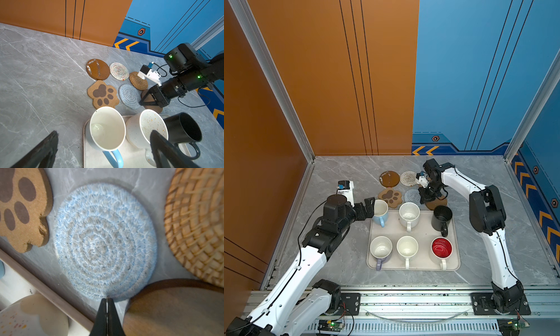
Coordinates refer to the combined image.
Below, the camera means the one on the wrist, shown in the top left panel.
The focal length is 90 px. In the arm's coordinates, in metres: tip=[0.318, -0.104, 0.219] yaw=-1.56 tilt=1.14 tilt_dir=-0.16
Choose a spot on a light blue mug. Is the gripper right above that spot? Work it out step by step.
Light blue mug: pixel (107, 129)
Going straight down, the gripper lands at: (77, 151)
Gap right in the image ~ 0.076 m
Gap up in the image ~ 0.047 m
Image right, in the arm's axes = (cos(yaw), sin(yaw)) = (cos(-1.56), sin(-1.56)) = (0.011, -1.000)
Image up, in the arm's axes = (-sin(yaw), cos(yaw)) = (1.000, 0.011)
Move = gap right * image right + gap up * image up = 0.076 * (0.011, -1.000) + 0.047 * (1.000, 0.011) = (0.048, -0.075) m
Goal = tip + move = (0.318, -0.104) + (0.048, -0.075) = (0.366, -0.179) m
Length of the move = sqrt(0.048**2 + (-0.075)**2) = 0.089 m
Lined up (within 0.02 m)? 0.089 >= 0.02, so no
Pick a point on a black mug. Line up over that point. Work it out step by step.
Black mug: pixel (183, 129)
Going straight down, the gripper lands at: (77, 151)
Gap right in the image ~ 0.285 m
Gap up in the image ~ 0.044 m
Image right, in the arm's axes = (cos(yaw), sin(yaw)) = (cos(-1.56), sin(-1.56)) = (0.011, -1.000)
Image up, in the arm's axes = (-sin(yaw), cos(yaw)) = (1.000, 0.011)
Move = gap right * image right + gap up * image up = 0.285 * (0.011, -1.000) + 0.044 * (1.000, 0.011) = (0.047, -0.285) m
Goal = tip + move = (0.318, -0.104) + (0.047, -0.285) = (0.365, -0.389) m
Length of the move = sqrt(0.047**2 + (-0.285)**2) = 0.289 m
Lined up before the move (within 0.02 m)? 0.289 >= 0.02, so no
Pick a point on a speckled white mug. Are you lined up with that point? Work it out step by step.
Speckled white mug: pixel (145, 127)
Going straight down, the gripper lands at: (77, 151)
Gap right in the image ~ 0.220 m
Gap up in the image ~ 0.062 m
Image right, in the arm's axes = (cos(yaw), sin(yaw)) = (cos(-1.56), sin(-1.56)) = (0.011, -1.000)
Image up, in the arm's axes = (-sin(yaw), cos(yaw)) = (1.000, 0.011)
Move = gap right * image right + gap up * image up = 0.220 * (0.011, -1.000) + 0.062 * (1.000, 0.011) = (0.064, -0.219) m
Goal = tip + move = (0.318, -0.104) + (0.064, -0.219) = (0.382, -0.323) m
Length of the move = sqrt(0.064**2 + (-0.219)**2) = 0.228 m
Lined up (within 0.02 m)? 0.228 >= 0.02, so no
